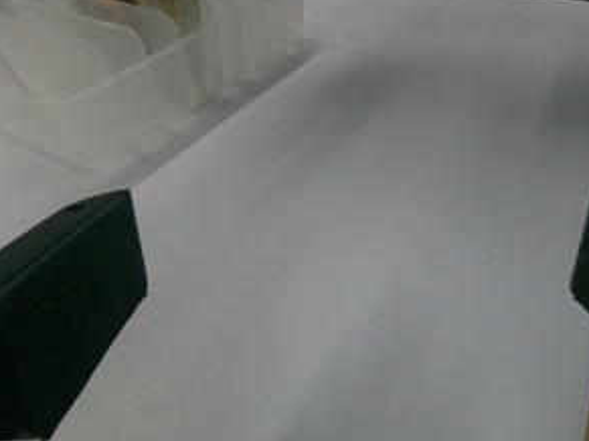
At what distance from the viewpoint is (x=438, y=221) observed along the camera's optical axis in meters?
0.212

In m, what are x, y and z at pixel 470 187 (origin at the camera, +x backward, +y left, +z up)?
(-0.229, -0.094, 0.018)

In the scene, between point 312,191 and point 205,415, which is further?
point 312,191

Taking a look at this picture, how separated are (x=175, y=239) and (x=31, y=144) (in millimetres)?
133

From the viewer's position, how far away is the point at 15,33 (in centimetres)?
25.9

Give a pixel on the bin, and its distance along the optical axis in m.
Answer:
[81,73], 0.235 m

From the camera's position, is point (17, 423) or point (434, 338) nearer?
point (17, 423)

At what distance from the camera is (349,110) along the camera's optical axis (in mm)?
291

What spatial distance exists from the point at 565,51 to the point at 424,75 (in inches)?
4.93

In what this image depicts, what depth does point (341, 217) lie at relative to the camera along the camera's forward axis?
22.0 centimetres

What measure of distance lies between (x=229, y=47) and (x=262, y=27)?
0.035m

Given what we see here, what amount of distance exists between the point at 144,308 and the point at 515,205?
0.183 meters

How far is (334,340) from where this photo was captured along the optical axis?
172 millimetres

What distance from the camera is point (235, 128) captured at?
28.4cm

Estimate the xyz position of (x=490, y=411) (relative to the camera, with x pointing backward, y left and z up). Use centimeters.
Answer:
(-14.7, -6.8, -6.6)

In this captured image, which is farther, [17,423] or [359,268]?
[359,268]

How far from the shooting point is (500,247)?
0.197 metres

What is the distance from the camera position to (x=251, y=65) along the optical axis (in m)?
0.322
